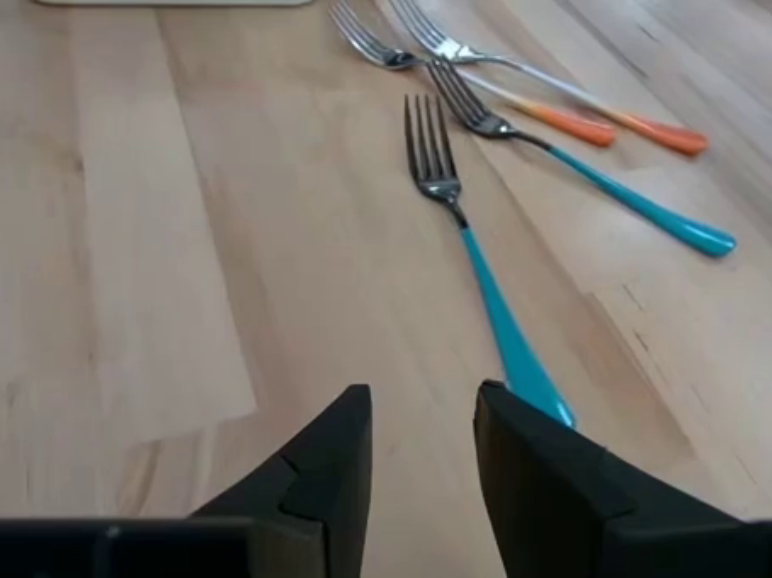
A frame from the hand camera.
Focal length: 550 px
forward TCP travel left to the orange-handled fork near (681, 138) ... 22.2 centimeters.
the orange-handled fork near (681, 138) side relative to gripper (left/right) ... Right.
lateral gap from the jaws to the teal-handled fork near (711, 240) ... 14.3 centimeters to the right.
estimated depth of the teal-handled fork near (711, 240) ... 25.3 centimeters.
